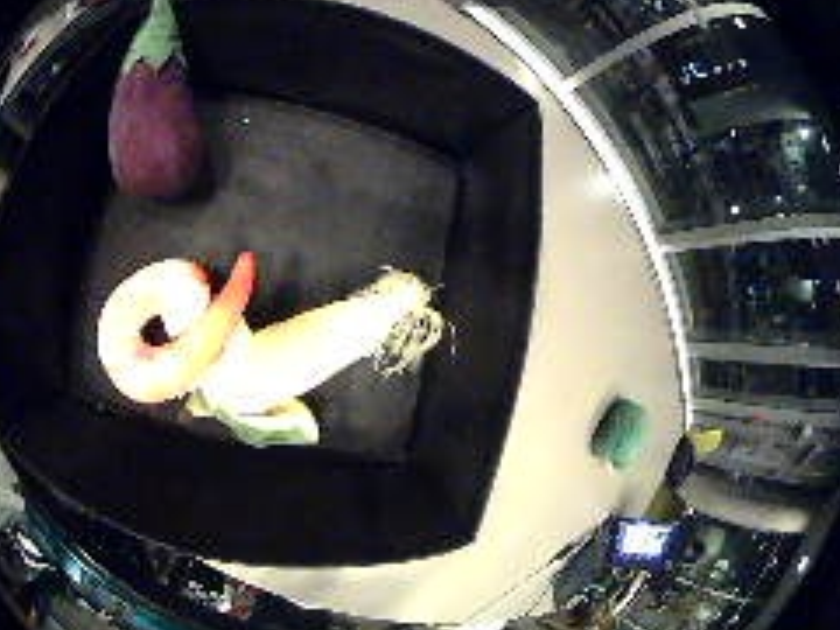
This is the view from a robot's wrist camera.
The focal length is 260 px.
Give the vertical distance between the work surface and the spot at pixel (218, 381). 52 mm
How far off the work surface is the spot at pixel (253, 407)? 50 mm
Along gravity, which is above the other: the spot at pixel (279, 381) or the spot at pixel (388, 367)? the spot at pixel (279, 381)
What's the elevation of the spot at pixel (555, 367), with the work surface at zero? 0 mm
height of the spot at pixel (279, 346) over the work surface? 49 mm
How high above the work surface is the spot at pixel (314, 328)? 50 mm
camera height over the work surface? 250 mm
